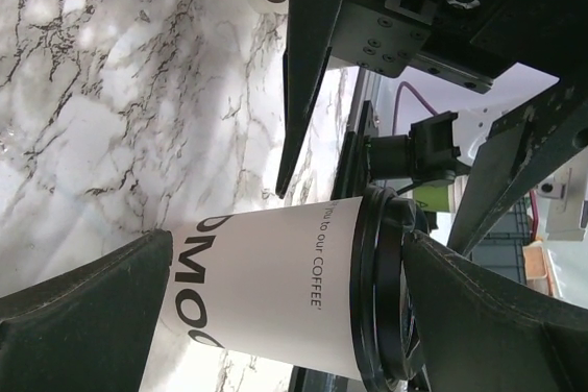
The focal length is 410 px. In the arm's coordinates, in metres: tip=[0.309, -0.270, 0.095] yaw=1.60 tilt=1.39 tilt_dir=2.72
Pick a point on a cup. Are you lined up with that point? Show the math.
Cup: at (298, 286)
Going straight down, the gripper lands at: (121, 247)
Gap right in the image ≈ 0.016 m
Gap up in the image ≈ -0.016 m
Image right, in the arm's axes = (cos(yaw), sin(yaw)) = (cos(1.60), sin(1.60)) = (-0.029, 1.000)
Image up, in the arm's axes = (-sin(yaw), cos(yaw)) = (-1.000, -0.029)
Move = gap right × image right + gap up × image up = 0.016 × (-0.029, 1.000) + (-0.016) × (-1.000, -0.029) = (0.016, 0.016) m
Goal = tip + move = (0.309, -0.270) + (0.016, 0.016) = (0.325, -0.254) m
Distance to move = √(0.016² + 0.016²) = 0.023 m
Lined up (within 0.02 m)? 0.023 ≥ 0.02, so no
